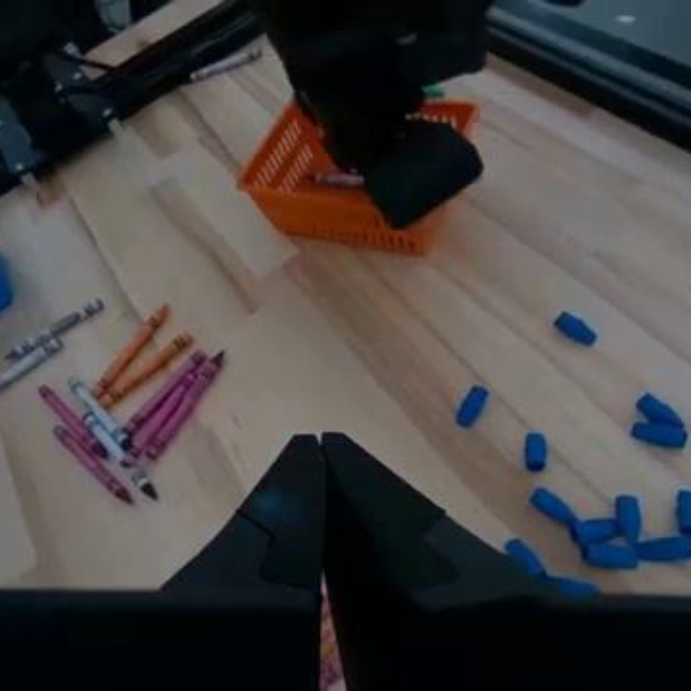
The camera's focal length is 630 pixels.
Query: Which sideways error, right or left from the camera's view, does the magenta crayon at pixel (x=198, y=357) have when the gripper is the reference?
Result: Left
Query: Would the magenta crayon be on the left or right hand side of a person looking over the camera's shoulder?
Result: Left
